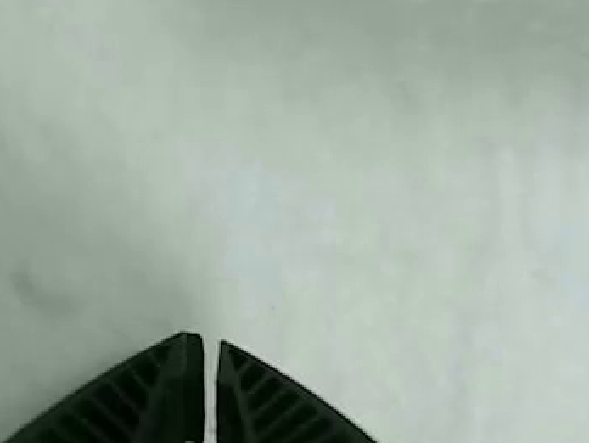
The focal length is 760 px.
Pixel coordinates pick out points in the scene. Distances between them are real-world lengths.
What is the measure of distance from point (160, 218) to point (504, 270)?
0.198ft

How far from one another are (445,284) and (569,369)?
2.7cm

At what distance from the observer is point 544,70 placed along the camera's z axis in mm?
136

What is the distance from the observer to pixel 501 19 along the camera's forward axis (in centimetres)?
13.5

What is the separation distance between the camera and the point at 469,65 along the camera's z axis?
134 millimetres

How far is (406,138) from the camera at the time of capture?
5.24 inches

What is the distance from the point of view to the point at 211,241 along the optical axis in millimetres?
129

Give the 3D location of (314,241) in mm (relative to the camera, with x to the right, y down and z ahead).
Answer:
(3, 4, 131)

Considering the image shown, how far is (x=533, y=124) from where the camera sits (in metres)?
0.136

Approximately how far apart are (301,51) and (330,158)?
19 mm

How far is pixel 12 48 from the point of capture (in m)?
0.123

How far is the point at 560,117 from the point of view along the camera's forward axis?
0.137 m

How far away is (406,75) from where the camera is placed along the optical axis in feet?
0.435

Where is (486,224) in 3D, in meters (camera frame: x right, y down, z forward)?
(0.033, 0.001, 0.135)

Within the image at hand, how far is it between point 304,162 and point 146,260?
0.032 m

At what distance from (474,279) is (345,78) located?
0.135 feet

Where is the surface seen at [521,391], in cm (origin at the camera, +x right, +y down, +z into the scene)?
(4.0, 3.0, 13.7)
